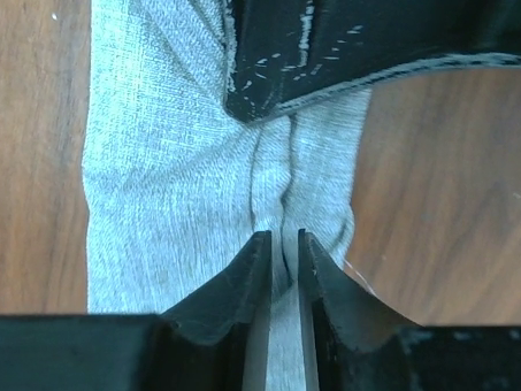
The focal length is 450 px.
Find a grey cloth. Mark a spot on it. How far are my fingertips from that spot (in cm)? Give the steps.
Where the fingertips would meet: pixel (283, 241), depth ~ 14.9 cm
Grey cloth: pixel (182, 179), depth ~ 14.4 cm
Forward = object depth - fingertip depth = 14.4 - 14.9 = -0.5 cm
Right of the fingertips ~ -3.2 cm
Down from the fingertips ~ -2.0 cm
Total distance = sqrt(forward**2 + right**2 + down**2) = sqrt((-0.5)**2 + (-3.2)**2 + (-2.0)**2) = 3.8 cm
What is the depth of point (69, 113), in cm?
16.3
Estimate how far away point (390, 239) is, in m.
0.176
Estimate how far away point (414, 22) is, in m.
0.097
